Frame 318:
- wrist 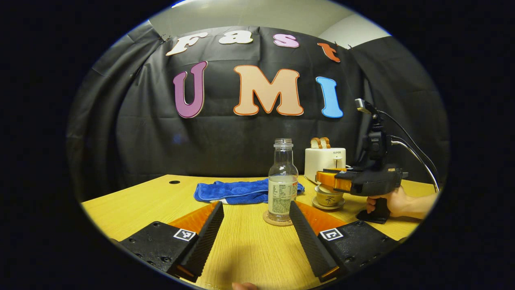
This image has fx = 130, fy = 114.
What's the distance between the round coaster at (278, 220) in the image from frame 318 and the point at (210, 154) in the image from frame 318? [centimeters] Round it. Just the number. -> 51
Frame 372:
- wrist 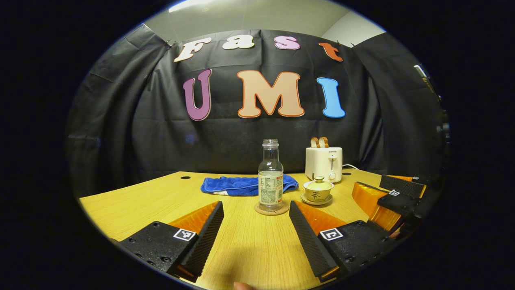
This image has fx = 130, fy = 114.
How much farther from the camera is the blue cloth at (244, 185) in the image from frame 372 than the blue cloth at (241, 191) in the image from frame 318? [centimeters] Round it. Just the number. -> 7
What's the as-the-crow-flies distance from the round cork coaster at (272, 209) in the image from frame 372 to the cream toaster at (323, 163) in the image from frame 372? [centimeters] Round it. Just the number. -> 35
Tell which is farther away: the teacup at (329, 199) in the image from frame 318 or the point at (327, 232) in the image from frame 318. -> teacup at (329, 199) in the image from frame 318
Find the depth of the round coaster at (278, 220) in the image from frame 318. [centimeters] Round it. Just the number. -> 24
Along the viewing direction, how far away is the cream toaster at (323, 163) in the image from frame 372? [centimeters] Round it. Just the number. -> 51
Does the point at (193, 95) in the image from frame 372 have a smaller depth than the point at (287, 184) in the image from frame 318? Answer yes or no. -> No.
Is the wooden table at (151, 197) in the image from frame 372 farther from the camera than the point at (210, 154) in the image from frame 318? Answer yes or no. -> No.
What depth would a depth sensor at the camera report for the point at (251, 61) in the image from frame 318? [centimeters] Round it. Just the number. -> 62
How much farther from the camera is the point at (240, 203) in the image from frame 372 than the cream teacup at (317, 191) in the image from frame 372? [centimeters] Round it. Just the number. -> 5
